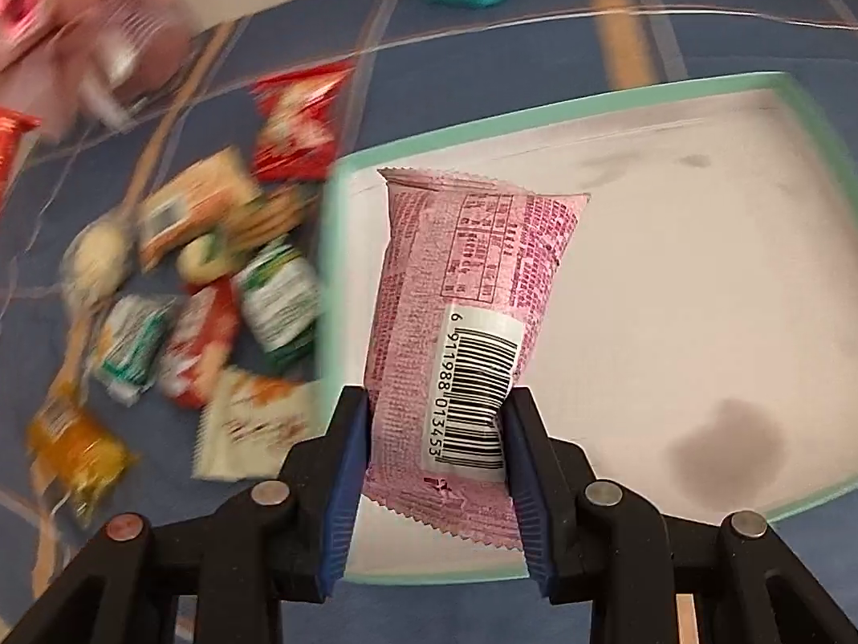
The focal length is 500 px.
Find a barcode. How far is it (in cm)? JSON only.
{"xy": [476, 361], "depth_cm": 10.4}
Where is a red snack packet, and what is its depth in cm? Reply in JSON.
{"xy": [298, 100], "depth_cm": 31.1}
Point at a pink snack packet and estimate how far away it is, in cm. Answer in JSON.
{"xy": [476, 249], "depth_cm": 11.6}
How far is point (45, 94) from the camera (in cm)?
35.1
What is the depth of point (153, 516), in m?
0.23
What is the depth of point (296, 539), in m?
0.07
